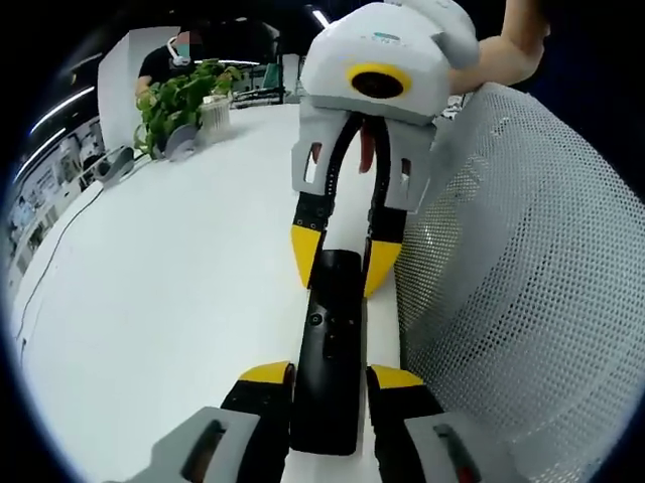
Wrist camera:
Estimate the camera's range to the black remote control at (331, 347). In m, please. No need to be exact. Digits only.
0.12
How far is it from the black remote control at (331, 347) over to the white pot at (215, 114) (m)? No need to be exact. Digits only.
0.62
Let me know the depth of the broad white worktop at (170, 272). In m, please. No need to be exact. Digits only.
0.16
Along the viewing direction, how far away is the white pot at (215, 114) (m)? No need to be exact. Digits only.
0.40
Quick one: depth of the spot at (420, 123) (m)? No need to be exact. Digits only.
0.10
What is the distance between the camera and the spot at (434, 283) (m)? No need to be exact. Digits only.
0.16
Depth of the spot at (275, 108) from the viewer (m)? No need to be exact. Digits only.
0.99
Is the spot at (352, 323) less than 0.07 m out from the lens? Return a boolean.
False
